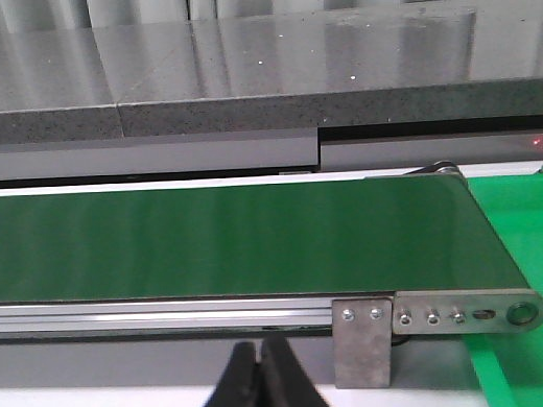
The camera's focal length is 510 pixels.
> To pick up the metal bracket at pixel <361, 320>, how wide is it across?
Looks like 0.032 m.
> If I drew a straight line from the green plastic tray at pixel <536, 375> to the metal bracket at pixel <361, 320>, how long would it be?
Just about 0.112 m.
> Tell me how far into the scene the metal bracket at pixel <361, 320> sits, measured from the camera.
I'd estimate 0.290 m.
